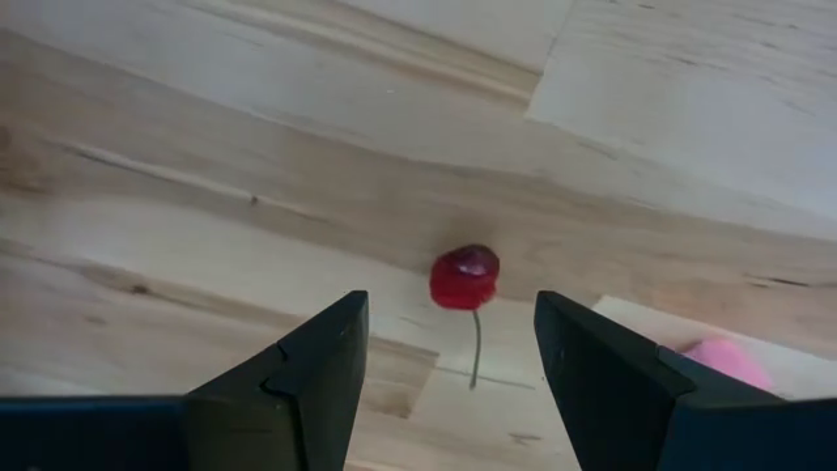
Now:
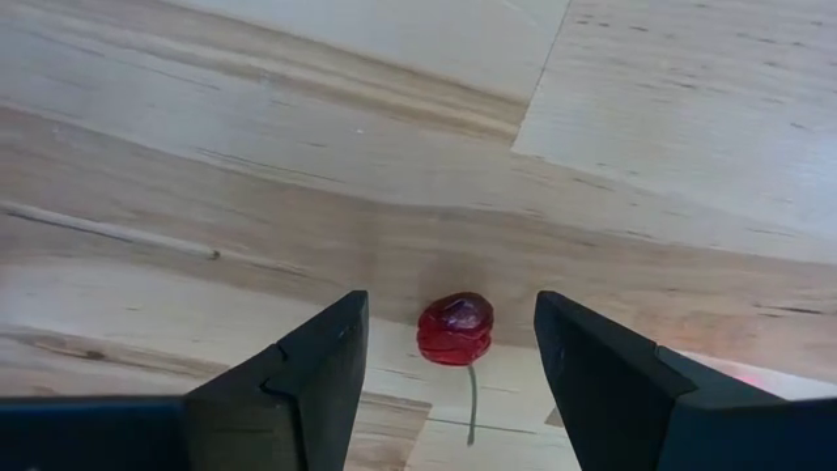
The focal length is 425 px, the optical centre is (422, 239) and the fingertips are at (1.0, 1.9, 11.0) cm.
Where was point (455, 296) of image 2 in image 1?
[466, 247]
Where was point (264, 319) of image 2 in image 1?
[292, 265]
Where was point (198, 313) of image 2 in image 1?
[235, 255]
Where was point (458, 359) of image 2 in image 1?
[465, 307]
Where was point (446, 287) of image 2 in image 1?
[457, 239]
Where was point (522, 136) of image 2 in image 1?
[535, 103]
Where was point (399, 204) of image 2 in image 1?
[420, 161]
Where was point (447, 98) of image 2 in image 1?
[469, 64]
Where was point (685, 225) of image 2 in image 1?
[684, 195]
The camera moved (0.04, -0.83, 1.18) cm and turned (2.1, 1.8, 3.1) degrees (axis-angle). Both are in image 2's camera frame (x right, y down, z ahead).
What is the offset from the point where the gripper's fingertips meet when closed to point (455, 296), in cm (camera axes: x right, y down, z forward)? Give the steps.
Same point in image 1: (466, 247)
Lens distortion: small
With the camera's turn undone = (466, 247) rotated by (-2.1, -1.8, -3.1) degrees = (453, 261)
Shift in y = 261 - 296 = -35 px
Pixels from centre = 261 - 239 = 22 px
Depth = (focal length * move down - pixels from centre * move ahead) / shift = (425 * (-0.83) - 22 * 1.18) / (-35) = (-352.75 - 25.96) / (-35) = -378.71 / (-35) = 10.8 cm
Right of the camera = (x - centre x) * depth / focal length = (455 - 422) * 10.8 / 425 = 0.8 cm
Down from the camera = (y - centre y) * depth / focal length = (296 - 239) * 10.8 / 425 = 1.4 cm
From the fingertips = (right, down, depth) - fingertips = (0.8, 1.4, 10.8) - (1.0, 1.9, 11.0) = (-0.2, -0.5, -0.2) cm
Would closing now pinch that exact spot? yes
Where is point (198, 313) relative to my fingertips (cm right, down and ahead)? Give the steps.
Same point in image 1: (235, 255)
Lens distortion: small
With the camera's turn undone = (235, 255) rotated by (-2.1, -1.8, -3.1) degrees = (220, 282)
Shift in y = 282 - 313 = -31 px
Pixels from centre = 282 - 239 = 43 px
Depth = (focal length * move down - pixels from centre * move ahead) / shift = (425 * (-0.83) - 43 * 1.18) / (-31) = (-352.75 - 50.74) / (-31) = -403.49 / (-31) = 13.0 cm
Right of the camera = (x - centre x) * depth / focal length = (198 - 422) * 13.0 / 425 = -6.9 cm
Down from the camera = (y - centre y) * depth / focal length = (313 - 239) * 13.0 / 425 = 2.3 cm
From the fingertips = (right, down, depth) - fingertips = (-6.9, 2.3, 13.0) - (1.0, 1.9, 11.0) = (-7.9, 0.4, 2.0) cm
Would closing now pinch that exact spot? no
